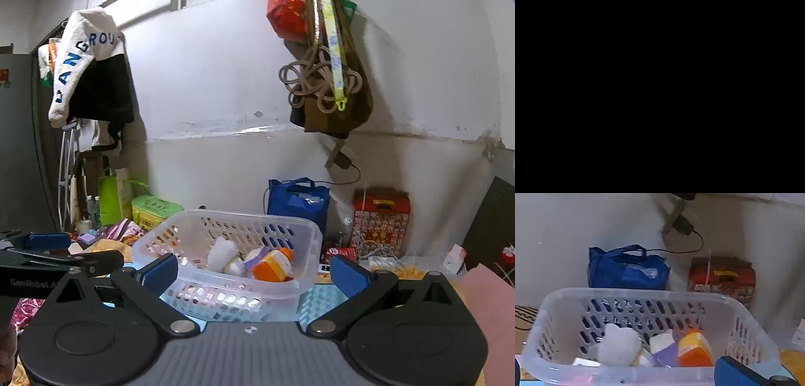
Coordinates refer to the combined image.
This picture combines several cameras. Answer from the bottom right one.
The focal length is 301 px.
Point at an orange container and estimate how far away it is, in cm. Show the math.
Position in the image: (693, 347)
Edges: (677, 348), (710, 347)
Span in the image = √((710 − 677)² + (348 − 347)²) = 33 px
Actual span ≈ 4.5 cm
Depth = focal length × actual span ÷ span in the image = 301 × 4.5 ÷ 33 = 41.0 cm
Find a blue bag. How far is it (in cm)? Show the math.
Position in the image: (629, 271)
Edges: (588, 265), (669, 268)
Span in the image = √((669 − 588)² + (268 − 265)²) = 81 px
Actual span ≈ 26.7 cm
Depth = focal length × actual span ÷ span in the image = 301 × 26.7 ÷ 81 = 99.2 cm
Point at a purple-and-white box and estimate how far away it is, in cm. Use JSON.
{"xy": [663, 347], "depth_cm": 41.9}
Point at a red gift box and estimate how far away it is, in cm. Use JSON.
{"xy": [722, 278], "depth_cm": 105.6}
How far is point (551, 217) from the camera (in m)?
0.965
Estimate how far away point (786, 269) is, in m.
1.106
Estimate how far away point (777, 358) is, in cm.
29.3
